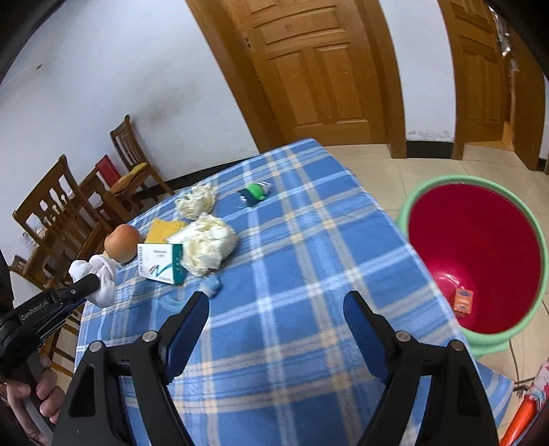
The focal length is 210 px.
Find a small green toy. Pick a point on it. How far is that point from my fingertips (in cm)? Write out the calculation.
Where the fingertips would meet: at (276, 296), depth ≈ 12.9 cm
Small green toy: at (255, 192), depth ≈ 29.0 cm
Ahead = object depth − fingertip depth = 29.0 − 12.9 = 16.1 cm
Right of the fingertips ≈ -2.9 cm
Down from the fingertips ≈ -10.1 cm
Total distance = √(ahead² + right² + down²) = √(16.1² + (-2.9)² + (-10.1)²) = 19.2 cm
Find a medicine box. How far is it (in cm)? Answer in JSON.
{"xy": [159, 262], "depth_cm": 23.9}
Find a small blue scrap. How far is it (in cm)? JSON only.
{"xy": [211, 286], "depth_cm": 20.9}
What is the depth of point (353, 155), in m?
1.26
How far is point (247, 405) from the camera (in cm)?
13.0
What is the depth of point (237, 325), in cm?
18.3
